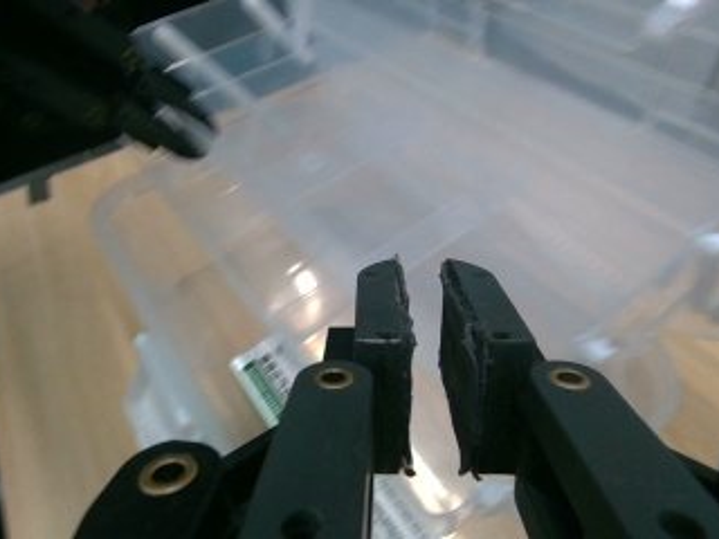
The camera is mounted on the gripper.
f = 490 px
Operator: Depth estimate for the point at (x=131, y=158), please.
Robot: About 534 mm from the camera.
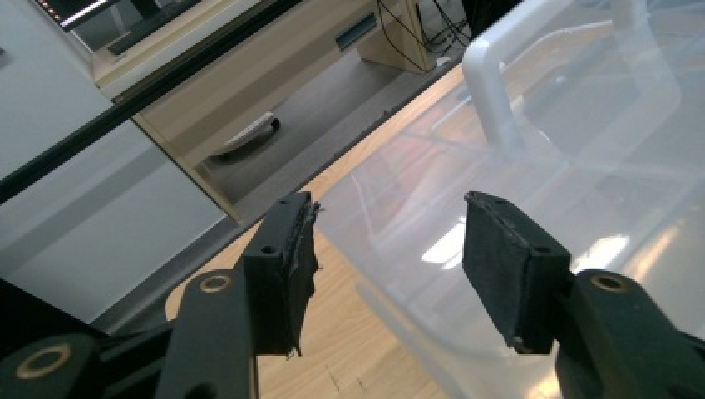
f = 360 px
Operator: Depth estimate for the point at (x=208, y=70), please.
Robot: About 1301 mm from the camera.
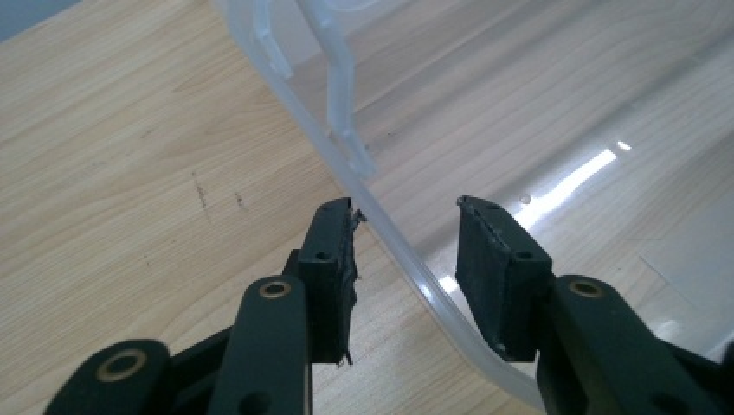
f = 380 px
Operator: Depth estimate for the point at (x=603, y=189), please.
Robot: About 189 mm from the camera.
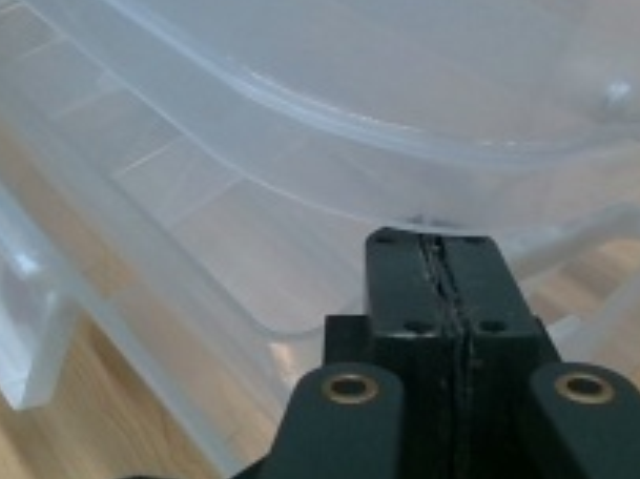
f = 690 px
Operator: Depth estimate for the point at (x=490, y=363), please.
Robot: About 78 mm from the camera.
